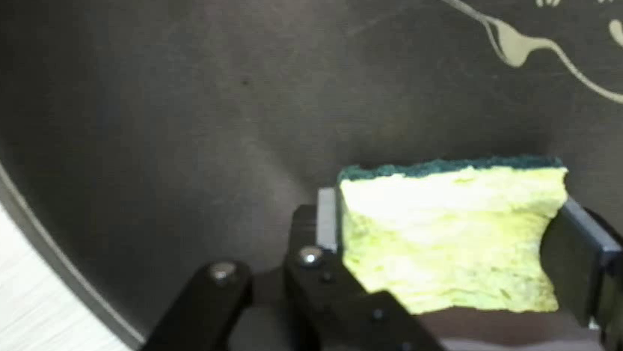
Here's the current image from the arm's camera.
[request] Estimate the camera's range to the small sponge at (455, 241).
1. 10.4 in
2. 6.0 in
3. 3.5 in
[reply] 2
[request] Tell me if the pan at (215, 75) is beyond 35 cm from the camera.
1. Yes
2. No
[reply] 2
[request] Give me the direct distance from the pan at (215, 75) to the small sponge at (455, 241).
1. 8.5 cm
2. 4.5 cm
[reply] 1
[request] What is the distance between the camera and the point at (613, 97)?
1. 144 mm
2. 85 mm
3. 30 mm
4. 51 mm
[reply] 1
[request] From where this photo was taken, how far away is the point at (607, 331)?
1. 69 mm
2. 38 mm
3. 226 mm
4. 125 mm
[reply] 4
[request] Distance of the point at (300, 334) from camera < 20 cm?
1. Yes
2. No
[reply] 1
